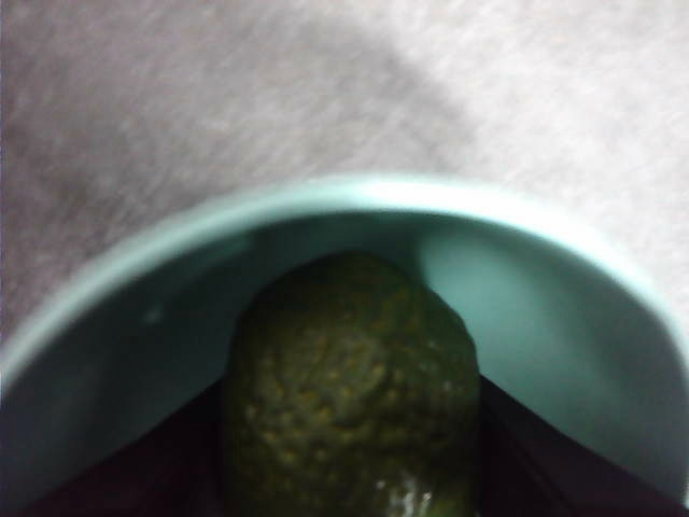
What is the Euclidean distance between point (515,337) and the avocado at (354,389), in millimeters? Answer: ~79 millimetres.
Now find how far point (5,404) is from point (460,155). Measure in millimeters. Answer: ~120 millimetres.
Tell me how much more distant point (208,367) is than the avocado at (354,389). Measure in millimeters. Answer: ~47 millimetres.
In this photo, does point (90,105) lie less than 81 millimetres from the point the shot was taken from? Answer: No.
Which is nearer in depth, point (515,337) or point (18,407)? Answer: Point (18,407).
Okay, point (460,155) versus point (596,348): which one's closer to the camera? Answer: Point (460,155).
Compute the depth of point (5,404) in camera coordinates. Measure in millimeters. Answer: ~107 millimetres.
I want to know how far point (90,105) is from point (208,367). Measure in millimeters. Answer: ~65 millimetres.
